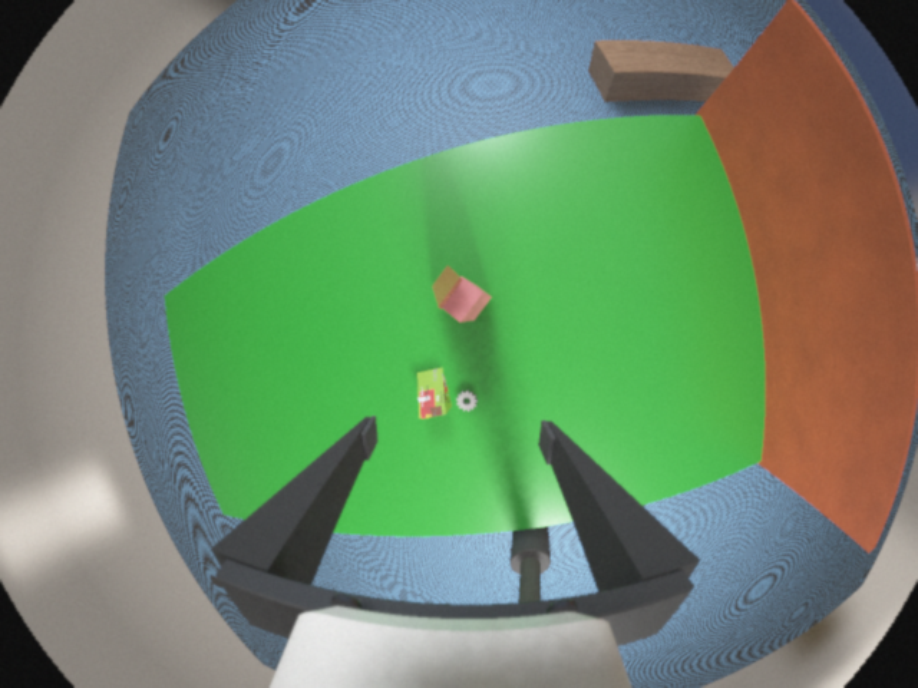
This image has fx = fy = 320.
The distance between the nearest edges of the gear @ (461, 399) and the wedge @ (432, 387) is 0.013m.
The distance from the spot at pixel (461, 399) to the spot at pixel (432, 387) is 0.055m.
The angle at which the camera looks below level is 78 deg.
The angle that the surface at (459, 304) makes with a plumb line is 89 deg.
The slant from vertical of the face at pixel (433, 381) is 55 deg.
